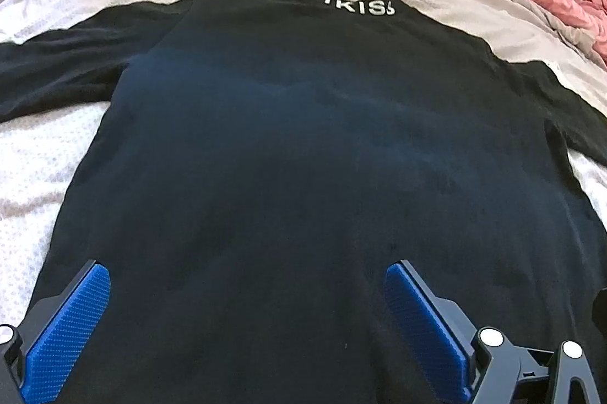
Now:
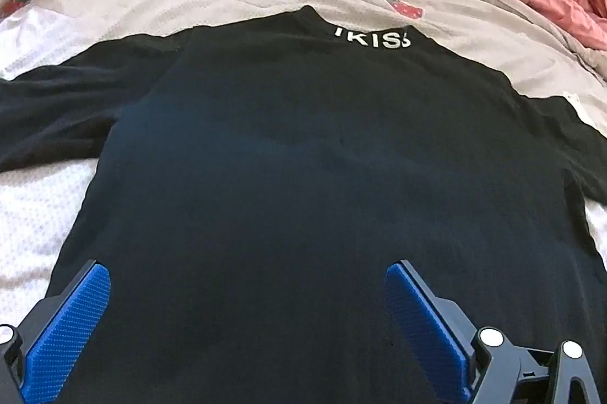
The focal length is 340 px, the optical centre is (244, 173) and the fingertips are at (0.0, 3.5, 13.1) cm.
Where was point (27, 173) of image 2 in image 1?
[39, 117]
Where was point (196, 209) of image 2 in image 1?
[204, 136]
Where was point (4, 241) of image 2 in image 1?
[15, 174]
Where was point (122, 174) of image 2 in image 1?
[134, 107]
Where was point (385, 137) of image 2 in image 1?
[374, 83]
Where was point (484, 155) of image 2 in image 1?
[468, 103]
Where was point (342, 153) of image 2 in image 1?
[337, 95]
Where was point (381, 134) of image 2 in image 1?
[371, 80]
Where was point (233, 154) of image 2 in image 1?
[236, 92]
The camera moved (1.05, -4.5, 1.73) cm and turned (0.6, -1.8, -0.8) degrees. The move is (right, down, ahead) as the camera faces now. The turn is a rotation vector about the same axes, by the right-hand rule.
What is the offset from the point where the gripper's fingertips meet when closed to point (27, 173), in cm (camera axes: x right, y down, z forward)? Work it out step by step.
In image 1: (39, 117)
Lens distortion: too large to triangulate
Depth by eye ≈ 22.5 cm
Right of the camera ≈ -16.9 cm
Down from the camera ≈ 0.0 cm
From the fingertips = (right, down, depth) − fingertips = (-16.9, 0.0, 22.5) − (0.0, 3.5, 13.1) = (-16.9, -3.5, 9.4) cm
Between the fingers? no
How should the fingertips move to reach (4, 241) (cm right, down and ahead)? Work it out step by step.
In image 1: (15, 174)
Lens distortion: too large to triangulate
Depth by eye ≈ 18.5 cm
Right of the camera ≈ -16.3 cm
Down from the camera ≈ 4.6 cm
From the fingertips = (right, down, depth) − fingertips = (-16.3, 4.6, 18.5) − (0.0, 3.5, 13.1) = (-16.3, 1.1, 5.4) cm
Between the fingers? no
